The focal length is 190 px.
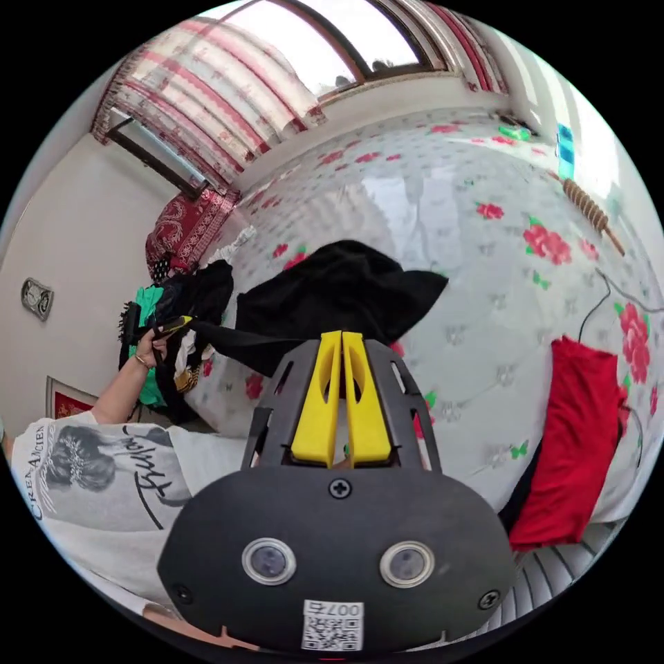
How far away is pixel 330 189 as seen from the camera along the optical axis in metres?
0.835

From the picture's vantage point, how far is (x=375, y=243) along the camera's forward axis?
0.554m

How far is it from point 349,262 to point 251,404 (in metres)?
0.520

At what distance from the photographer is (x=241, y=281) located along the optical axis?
0.898 metres

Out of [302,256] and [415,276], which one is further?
[302,256]

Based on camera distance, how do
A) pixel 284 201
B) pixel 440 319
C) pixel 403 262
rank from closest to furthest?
pixel 440 319 < pixel 403 262 < pixel 284 201

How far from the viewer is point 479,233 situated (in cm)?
39.2

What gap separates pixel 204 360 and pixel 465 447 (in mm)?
1018

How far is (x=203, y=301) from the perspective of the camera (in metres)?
0.853

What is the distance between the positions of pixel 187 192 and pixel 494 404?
9.180ft

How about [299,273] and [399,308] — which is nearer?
[399,308]

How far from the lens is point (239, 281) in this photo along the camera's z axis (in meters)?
0.910

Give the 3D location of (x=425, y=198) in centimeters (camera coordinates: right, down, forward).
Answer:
(31.3, -49.2, 52.3)

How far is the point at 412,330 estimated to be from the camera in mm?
408

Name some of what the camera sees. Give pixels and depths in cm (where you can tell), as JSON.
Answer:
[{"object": "red garment", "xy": [582, 443]}, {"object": "black t-shirt", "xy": [332, 293], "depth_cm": 54.9}, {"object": "flowered bed", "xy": [483, 291], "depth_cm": 35.2}]

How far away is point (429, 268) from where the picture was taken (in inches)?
17.19

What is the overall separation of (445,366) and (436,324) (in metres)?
0.095

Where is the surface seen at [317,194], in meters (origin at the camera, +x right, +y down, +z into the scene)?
(-0.089, -0.799, 0.883)
